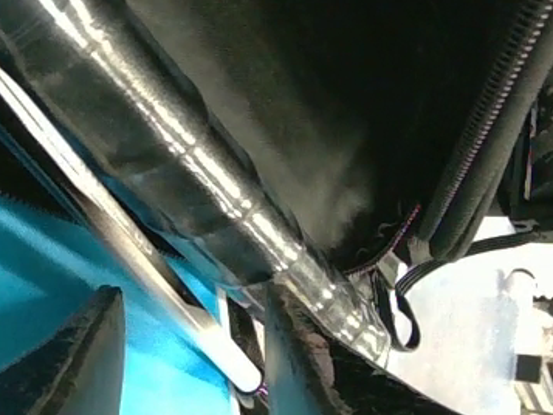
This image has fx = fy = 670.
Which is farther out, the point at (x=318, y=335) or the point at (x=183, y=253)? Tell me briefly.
The point at (x=183, y=253), by depth.
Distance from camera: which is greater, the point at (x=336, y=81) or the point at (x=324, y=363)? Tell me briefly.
The point at (x=336, y=81), I'd say.
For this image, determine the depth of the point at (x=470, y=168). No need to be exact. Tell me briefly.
Roughly 14cm from the viewpoint.
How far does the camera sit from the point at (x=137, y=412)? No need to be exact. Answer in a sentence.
It's roughly 15cm from the lens.
